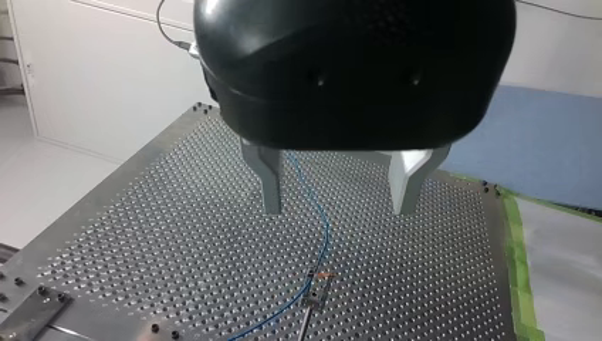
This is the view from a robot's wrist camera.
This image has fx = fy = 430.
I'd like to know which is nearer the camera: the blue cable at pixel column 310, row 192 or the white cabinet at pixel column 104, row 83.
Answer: The blue cable
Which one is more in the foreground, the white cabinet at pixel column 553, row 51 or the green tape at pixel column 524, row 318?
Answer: The green tape
